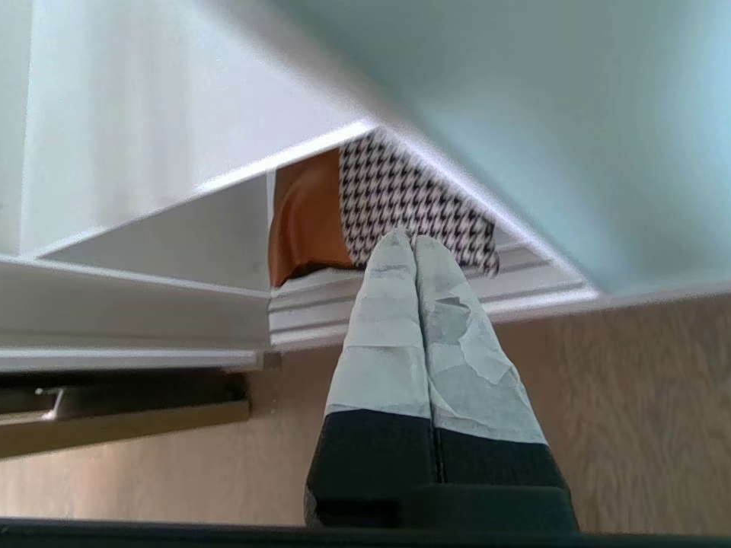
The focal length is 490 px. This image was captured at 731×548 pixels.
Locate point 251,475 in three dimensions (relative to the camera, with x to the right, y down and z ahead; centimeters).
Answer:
(-24.4, 43.2, 104.0)

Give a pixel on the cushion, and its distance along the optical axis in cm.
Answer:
[400,210], 71.0 cm

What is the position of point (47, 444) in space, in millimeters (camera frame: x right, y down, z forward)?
(-467, 250, 706)

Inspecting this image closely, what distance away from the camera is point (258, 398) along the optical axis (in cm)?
106.3

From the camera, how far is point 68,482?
138.0 centimetres

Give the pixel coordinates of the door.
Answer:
(636,130)

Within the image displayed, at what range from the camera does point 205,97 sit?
0.422 meters

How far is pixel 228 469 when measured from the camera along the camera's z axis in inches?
42.45

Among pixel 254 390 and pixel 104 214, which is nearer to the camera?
pixel 104 214

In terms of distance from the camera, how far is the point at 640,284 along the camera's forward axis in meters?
0.598

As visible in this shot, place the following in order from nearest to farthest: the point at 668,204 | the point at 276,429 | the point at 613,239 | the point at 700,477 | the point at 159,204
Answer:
the point at 668,204, the point at 613,239, the point at 159,204, the point at 700,477, the point at 276,429

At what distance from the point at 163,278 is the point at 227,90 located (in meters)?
0.448

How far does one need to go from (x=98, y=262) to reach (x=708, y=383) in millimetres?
868

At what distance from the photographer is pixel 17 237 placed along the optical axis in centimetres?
60.8

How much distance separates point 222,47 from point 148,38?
0.128m

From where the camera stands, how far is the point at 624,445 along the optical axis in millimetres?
701

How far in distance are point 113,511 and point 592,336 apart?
4.096 feet

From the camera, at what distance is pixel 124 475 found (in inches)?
49.46

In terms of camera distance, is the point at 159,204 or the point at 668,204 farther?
the point at 159,204
